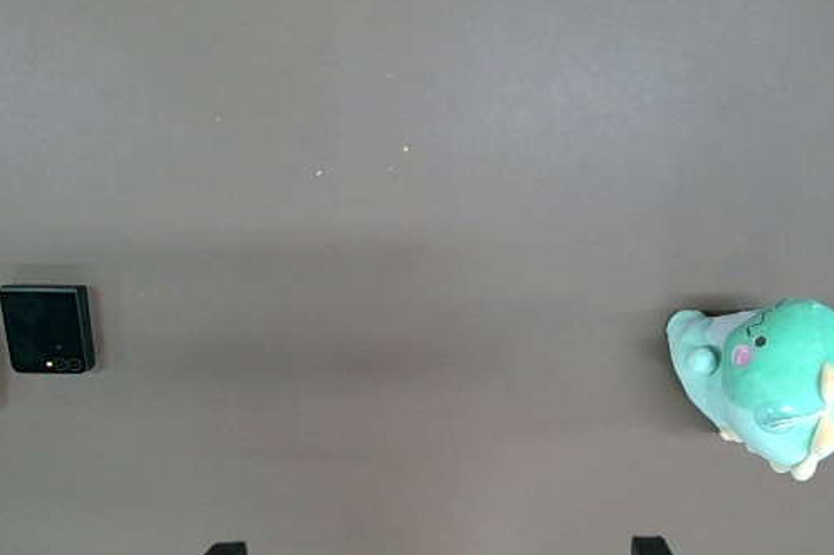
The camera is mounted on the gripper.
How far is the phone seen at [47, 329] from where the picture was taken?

The depth is 59 cm.

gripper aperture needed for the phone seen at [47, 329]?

About 8 cm, judging by the image.

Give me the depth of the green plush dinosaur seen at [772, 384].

That's 46 cm.

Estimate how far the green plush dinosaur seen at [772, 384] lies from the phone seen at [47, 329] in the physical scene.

~62 cm

